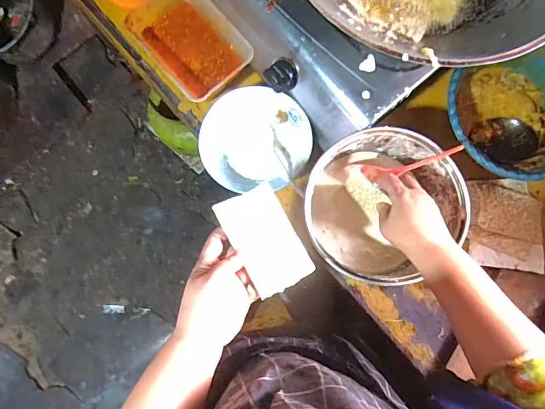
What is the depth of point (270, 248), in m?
0.450
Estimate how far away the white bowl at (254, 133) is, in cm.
61.4
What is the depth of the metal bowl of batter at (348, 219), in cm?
57.2
